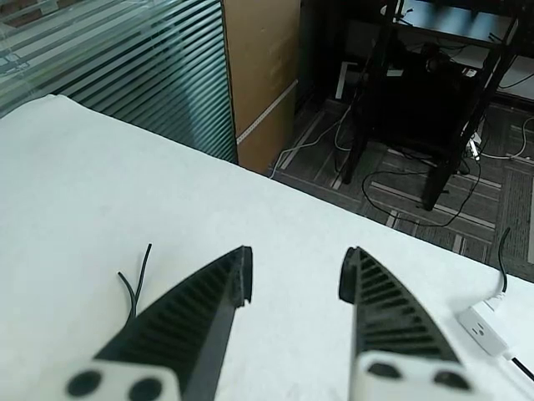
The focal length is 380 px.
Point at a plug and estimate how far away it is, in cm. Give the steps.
Location: (481, 322)
Edges: (473, 338), (500, 321)
Apparent span = sqrt((500 - 473)^2 + (338 - 321)^2) = 32 px
Physical span ≈ 3.2 cm
Depth = focal length * physical span / apparent span = 380 * 3.2 / 32 = 38.0 cm
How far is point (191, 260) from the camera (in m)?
0.446
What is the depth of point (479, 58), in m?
1.400
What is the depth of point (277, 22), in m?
1.247
